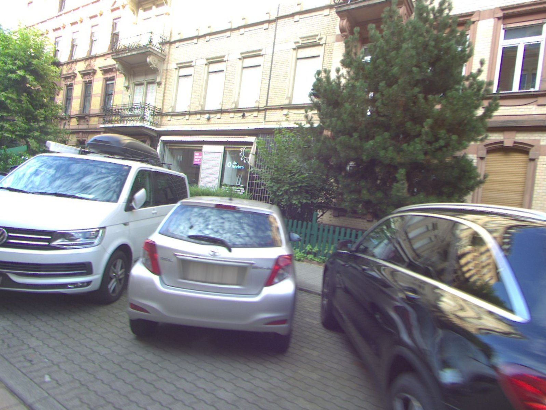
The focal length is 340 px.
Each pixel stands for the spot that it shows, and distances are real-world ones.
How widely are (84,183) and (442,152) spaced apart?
7.05 metres

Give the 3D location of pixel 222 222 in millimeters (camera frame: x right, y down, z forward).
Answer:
(-526, 175, 3557)

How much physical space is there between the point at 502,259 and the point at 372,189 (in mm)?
6625

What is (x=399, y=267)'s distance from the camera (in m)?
2.31

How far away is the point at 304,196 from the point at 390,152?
2.86 meters

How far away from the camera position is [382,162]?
25.3 feet

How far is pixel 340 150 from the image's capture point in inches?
317

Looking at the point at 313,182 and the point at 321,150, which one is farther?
the point at 313,182

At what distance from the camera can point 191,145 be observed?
1658 cm

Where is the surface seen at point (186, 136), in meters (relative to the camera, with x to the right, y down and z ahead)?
(-4.18, -3.21, 16.66)

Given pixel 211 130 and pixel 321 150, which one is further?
pixel 211 130

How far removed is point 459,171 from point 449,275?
601 centimetres

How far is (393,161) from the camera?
290 inches

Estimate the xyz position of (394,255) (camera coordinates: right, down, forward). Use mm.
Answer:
(984, 390, 2671)

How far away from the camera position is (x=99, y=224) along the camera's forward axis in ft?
13.4

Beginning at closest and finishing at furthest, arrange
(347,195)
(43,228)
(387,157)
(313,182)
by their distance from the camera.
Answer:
1. (43,228)
2. (387,157)
3. (347,195)
4. (313,182)

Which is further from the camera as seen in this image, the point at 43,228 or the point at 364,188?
the point at 364,188

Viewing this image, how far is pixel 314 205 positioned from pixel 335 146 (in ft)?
6.81

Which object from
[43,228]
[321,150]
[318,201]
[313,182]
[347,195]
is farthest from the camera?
[313,182]

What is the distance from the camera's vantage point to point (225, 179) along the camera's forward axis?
1543cm

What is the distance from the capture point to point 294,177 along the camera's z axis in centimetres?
930

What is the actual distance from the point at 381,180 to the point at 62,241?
6.80m

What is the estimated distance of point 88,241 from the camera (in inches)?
159
